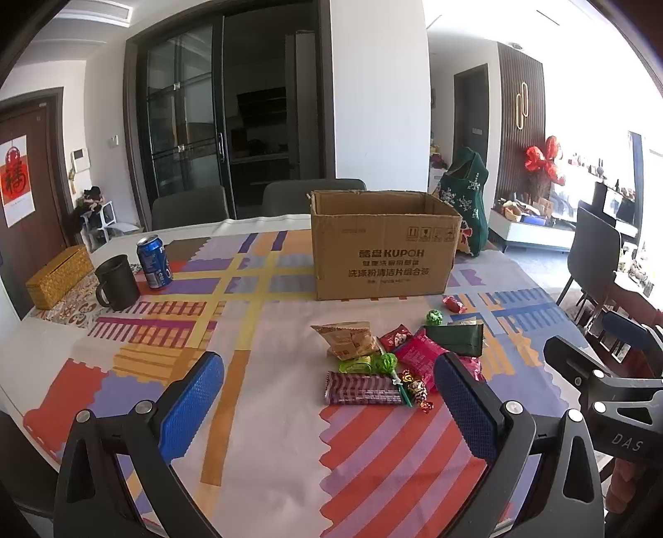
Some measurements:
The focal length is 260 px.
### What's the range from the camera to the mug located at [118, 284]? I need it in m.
0.390 m.

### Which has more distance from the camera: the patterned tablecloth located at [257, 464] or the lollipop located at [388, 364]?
The lollipop.

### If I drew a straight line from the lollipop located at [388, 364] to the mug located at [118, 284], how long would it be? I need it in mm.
518 mm.

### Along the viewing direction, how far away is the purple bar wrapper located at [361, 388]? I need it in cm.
27.1 cm.

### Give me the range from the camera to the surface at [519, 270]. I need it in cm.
49.2 cm.

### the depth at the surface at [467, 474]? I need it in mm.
171 mm.

